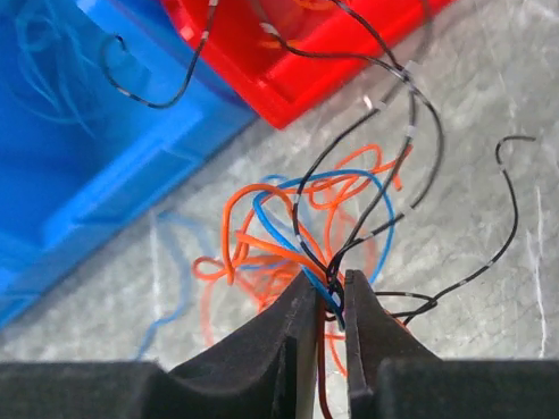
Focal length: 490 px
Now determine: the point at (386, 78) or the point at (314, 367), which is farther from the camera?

The point at (386, 78) is more distant.

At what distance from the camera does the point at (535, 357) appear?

It's about 21.6 centimetres away.

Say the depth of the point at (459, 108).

That's 24.3 centimetres.

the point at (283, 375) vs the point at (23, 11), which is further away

The point at (23, 11) is the farther one.

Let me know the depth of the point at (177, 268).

32.3 centimetres or so.

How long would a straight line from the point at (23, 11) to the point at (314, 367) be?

The distance is about 40.2 centimetres.

